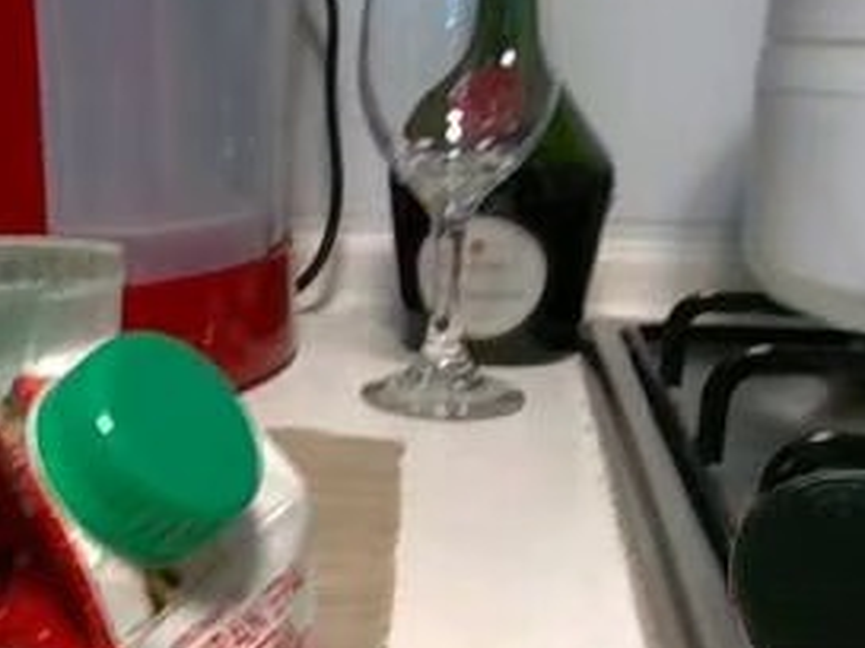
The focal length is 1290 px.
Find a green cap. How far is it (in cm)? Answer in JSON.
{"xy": [144, 433], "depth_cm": 15.3}
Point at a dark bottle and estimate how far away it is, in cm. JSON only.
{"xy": [532, 243], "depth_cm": 52.4}
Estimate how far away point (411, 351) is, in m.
0.563
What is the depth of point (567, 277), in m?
0.539
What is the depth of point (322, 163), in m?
0.623
